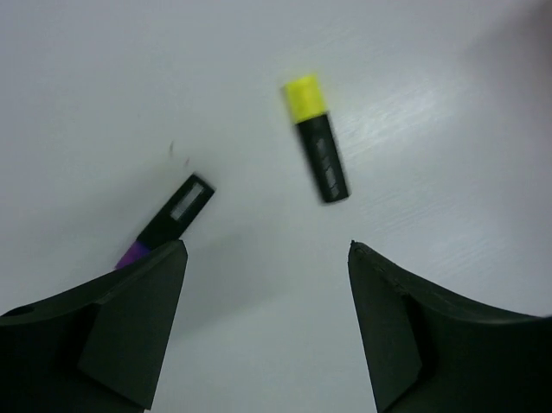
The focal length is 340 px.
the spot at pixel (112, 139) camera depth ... 0.28 metres
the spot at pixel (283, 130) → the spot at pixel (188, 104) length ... 0.08 metres
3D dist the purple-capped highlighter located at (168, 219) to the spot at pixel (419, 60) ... 0.25 metres
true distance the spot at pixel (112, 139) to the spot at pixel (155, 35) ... 0.09 metres
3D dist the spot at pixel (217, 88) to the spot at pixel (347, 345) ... 0.25 metres
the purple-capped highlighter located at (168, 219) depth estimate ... 0.28 metres
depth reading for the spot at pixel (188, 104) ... 0.28 metres
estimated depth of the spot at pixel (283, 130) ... 0.29 metres
